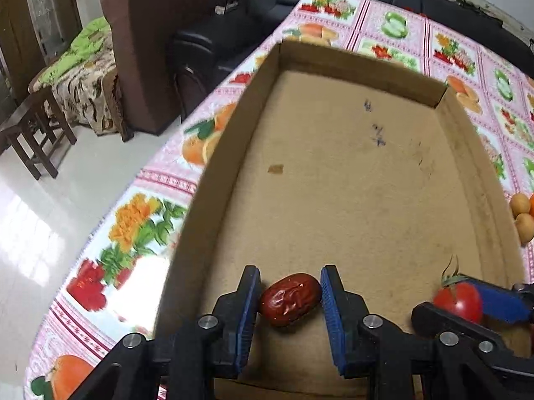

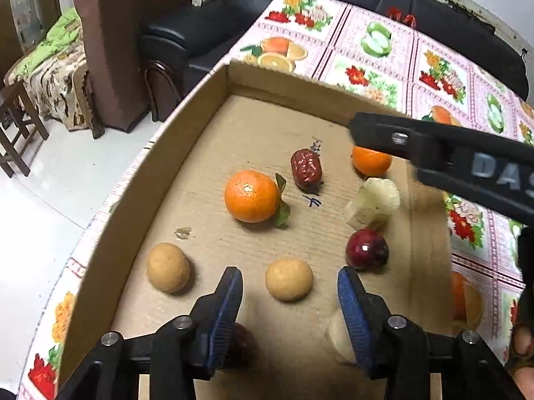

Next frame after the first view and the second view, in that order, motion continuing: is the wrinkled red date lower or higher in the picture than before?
higher

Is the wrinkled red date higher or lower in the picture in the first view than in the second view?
lower

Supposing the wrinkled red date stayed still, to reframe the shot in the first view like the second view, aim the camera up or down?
down

